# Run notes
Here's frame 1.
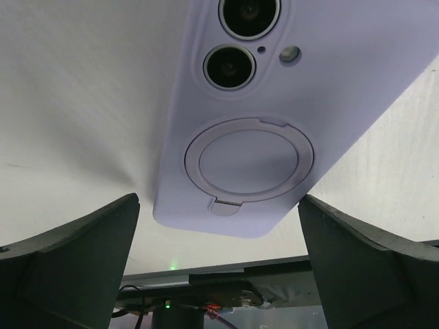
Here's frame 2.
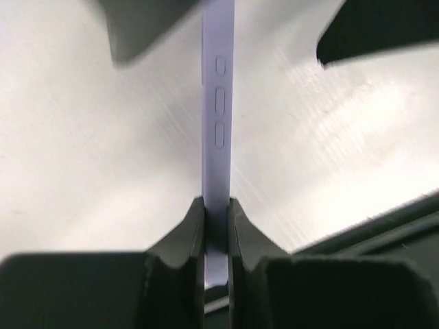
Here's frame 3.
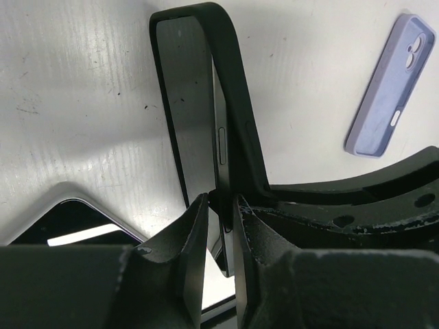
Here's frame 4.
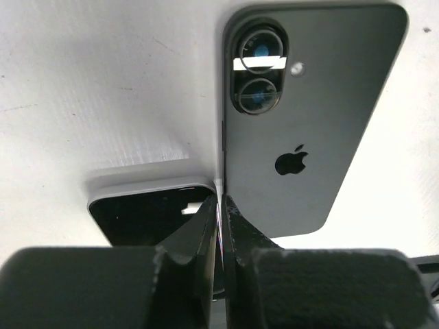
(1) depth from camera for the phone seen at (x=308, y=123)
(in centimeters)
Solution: 12.9 cm
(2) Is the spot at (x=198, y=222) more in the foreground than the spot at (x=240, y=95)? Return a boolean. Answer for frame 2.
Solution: true
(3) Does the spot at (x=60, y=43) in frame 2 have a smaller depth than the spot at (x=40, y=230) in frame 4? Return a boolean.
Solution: false
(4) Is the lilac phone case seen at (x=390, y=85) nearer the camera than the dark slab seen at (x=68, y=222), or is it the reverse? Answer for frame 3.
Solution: the dark slab
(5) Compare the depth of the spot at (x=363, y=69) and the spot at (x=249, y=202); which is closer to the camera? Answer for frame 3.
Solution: the spot at (x=249, y=202)
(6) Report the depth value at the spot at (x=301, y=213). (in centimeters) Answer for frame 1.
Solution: 14.5 cm
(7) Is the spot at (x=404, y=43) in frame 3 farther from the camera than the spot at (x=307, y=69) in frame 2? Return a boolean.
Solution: true
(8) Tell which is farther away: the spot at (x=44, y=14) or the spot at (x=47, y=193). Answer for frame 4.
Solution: the spot at (x=47, y=193)
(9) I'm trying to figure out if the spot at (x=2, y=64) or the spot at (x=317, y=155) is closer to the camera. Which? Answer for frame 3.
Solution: the spot at (x=2, y=64)
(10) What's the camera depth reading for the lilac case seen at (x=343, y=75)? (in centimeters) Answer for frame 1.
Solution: 8.3 cm
